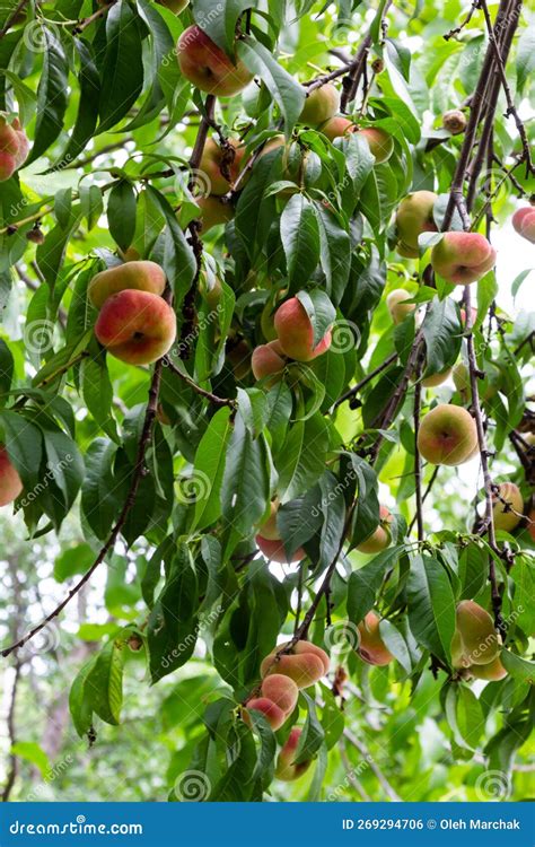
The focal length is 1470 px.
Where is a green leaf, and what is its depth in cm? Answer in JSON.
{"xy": [50, 94], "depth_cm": 115.7}
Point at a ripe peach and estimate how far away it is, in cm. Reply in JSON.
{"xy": [136, 326], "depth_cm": 118.9}
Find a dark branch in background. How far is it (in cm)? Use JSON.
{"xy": [484, 462], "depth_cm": 138.1}
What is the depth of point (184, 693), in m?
1.848
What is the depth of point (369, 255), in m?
1.389
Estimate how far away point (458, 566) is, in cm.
134.4
